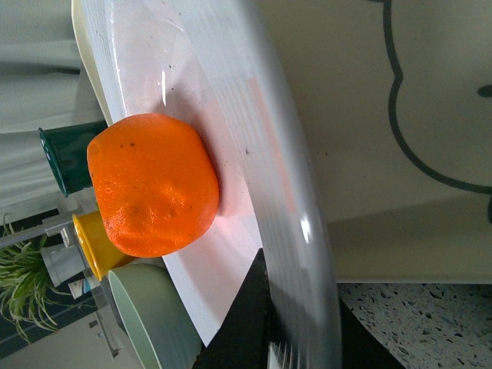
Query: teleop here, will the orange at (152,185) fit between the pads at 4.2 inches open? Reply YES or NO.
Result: YES
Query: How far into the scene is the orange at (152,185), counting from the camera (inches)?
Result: 5.2 inches
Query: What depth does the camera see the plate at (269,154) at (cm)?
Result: 5.8 centimeters
